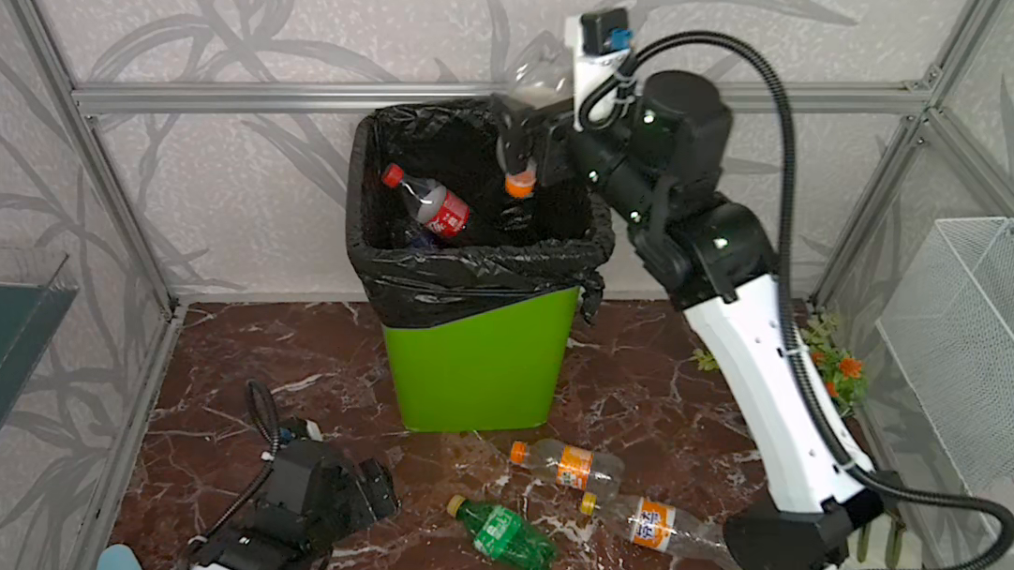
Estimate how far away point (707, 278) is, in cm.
51.9
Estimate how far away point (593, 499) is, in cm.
94.4
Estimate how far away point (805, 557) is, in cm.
52.6
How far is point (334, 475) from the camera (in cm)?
66.8
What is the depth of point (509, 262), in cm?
75.1
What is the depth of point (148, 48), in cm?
93.5
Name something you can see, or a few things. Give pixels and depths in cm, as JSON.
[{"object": "green plastic trash bin", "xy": [498, 368], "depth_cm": 95.7}]
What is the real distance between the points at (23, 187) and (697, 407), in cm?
100.8
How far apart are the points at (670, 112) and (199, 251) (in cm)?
93.7
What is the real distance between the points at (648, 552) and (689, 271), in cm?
51.7
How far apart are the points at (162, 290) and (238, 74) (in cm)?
46.1
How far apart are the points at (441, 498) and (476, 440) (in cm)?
11.3
